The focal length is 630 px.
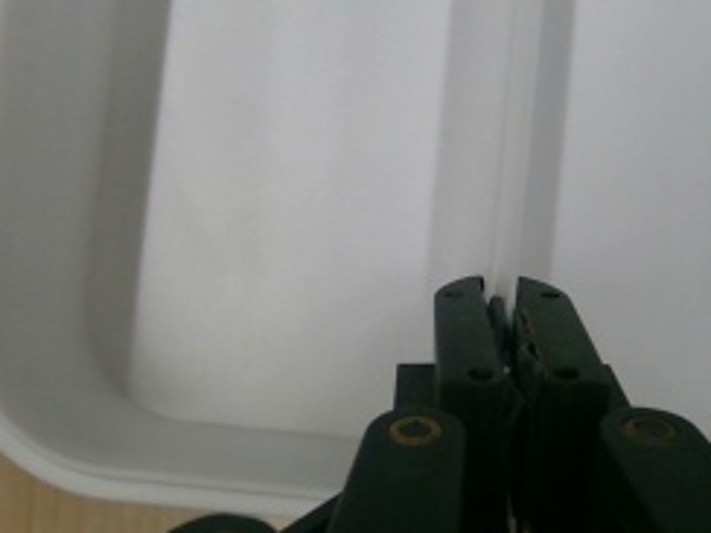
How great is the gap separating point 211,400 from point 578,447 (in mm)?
154

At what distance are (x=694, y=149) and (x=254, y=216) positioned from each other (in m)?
0.146

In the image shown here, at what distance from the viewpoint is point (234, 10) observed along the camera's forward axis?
8.64 inches

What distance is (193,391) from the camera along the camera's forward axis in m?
0.212

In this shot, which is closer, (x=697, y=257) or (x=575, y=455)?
(x=575, y=455)

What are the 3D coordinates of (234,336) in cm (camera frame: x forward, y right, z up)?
(21.2, -3.9, -2.3)

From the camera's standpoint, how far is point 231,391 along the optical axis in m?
0.210

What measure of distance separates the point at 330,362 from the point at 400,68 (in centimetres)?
9.9

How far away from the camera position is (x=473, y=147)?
0.202m

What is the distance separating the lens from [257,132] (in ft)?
0.710

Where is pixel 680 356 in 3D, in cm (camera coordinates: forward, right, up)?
(19.4, 10.6, -2.9)

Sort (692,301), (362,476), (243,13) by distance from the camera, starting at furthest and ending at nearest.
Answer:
(243,13)
(692,301)
(362,476)

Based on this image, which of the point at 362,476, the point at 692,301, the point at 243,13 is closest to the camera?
the point at 362,476

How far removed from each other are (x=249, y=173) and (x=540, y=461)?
15.9cm

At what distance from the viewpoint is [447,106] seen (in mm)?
206

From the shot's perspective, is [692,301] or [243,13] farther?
[243,13]

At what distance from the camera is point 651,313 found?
19.6 cm

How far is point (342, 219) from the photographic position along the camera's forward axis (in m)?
0.210

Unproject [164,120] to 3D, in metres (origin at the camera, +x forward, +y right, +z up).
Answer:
(0.220, -0.062, 0.048)

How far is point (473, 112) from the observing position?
20.3cm

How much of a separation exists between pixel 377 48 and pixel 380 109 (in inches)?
0.80

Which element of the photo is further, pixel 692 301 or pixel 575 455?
pixel 692 301
